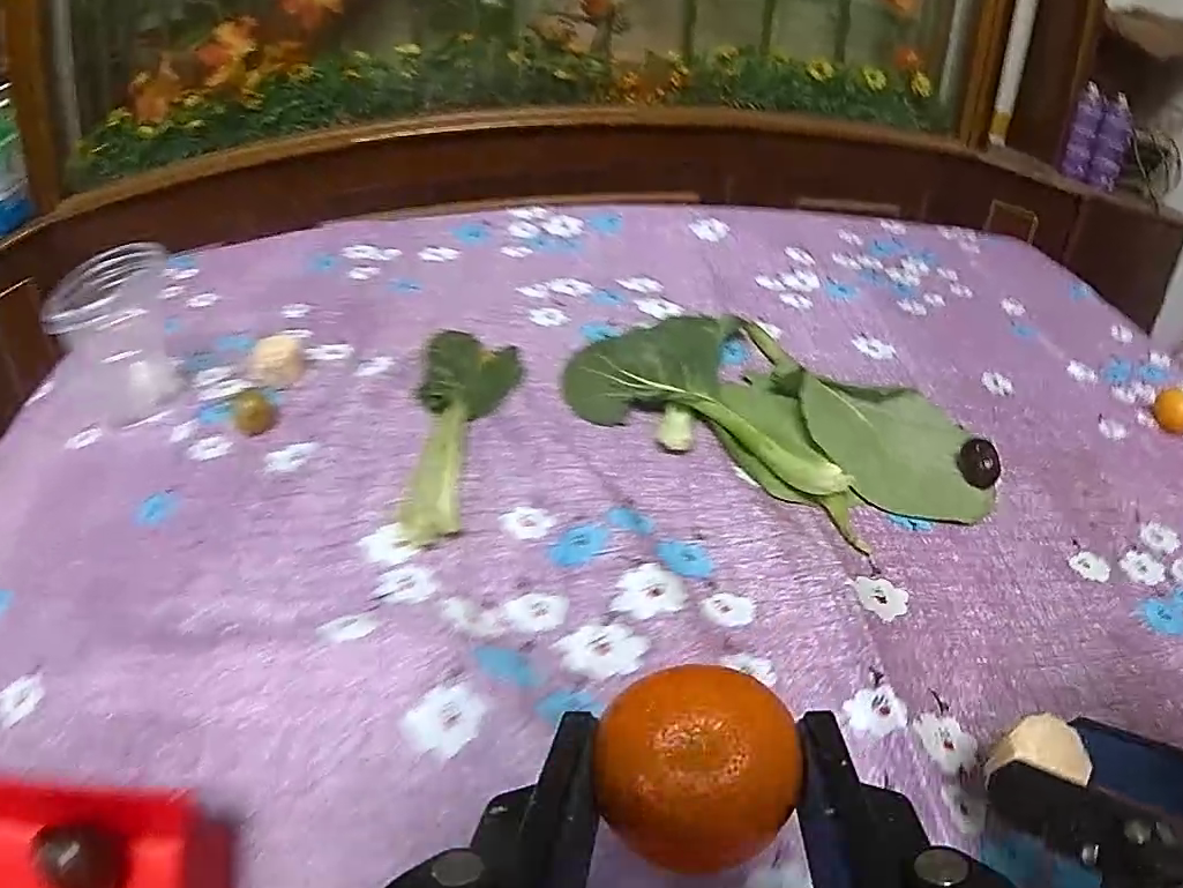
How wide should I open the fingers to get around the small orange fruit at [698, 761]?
3.2 cm
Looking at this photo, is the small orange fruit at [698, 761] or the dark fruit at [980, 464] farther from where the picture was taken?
the dark fruit
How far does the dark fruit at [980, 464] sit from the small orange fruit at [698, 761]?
26.2 cm
